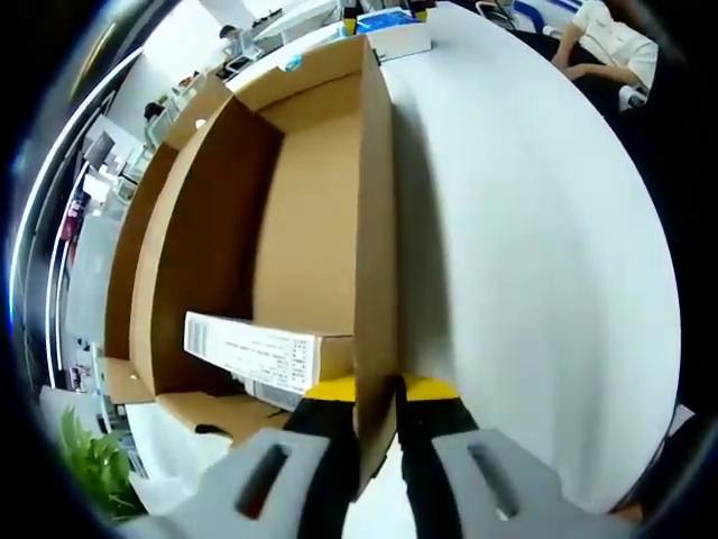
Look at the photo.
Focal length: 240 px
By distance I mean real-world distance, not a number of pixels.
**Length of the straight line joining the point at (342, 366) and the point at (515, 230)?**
148 mm

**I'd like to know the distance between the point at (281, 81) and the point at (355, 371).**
256 mm

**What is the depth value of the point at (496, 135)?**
172 mm

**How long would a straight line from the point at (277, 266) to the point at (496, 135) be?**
235 mm

